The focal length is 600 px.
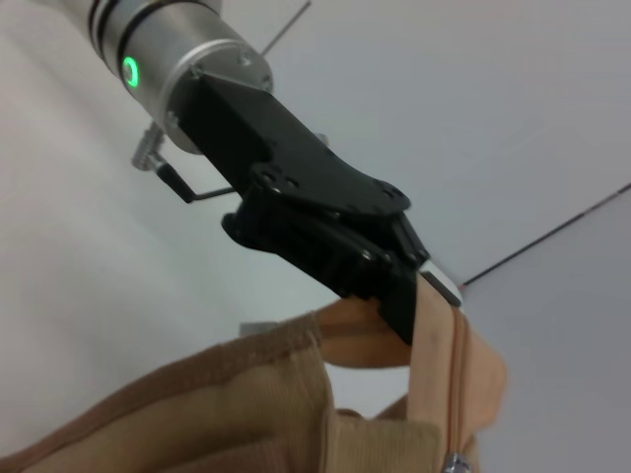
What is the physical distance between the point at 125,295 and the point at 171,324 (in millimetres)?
39

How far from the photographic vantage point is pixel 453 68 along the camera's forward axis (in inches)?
25.70

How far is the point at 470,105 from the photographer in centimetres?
67.3

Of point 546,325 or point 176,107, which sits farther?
point 546,325

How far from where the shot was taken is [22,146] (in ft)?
1.400

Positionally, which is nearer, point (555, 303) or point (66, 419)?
point (66, 419)

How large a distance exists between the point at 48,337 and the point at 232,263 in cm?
17.8

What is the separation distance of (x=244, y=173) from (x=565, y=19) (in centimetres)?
51.4

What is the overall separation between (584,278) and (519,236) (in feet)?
0.386

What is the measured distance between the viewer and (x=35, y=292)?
0.374 m

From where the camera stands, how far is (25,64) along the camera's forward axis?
47.3cm

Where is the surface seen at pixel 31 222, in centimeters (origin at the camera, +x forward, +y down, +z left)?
(39.9, -1.0, 19.2)

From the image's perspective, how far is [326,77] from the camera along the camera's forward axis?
686 millimetres

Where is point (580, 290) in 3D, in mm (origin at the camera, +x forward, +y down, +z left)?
(645, 56, -277)

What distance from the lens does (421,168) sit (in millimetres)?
728

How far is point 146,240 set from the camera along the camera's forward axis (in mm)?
461

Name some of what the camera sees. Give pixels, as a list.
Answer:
- zipper [456, 384]

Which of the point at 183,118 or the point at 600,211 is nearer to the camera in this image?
the point at 183,118
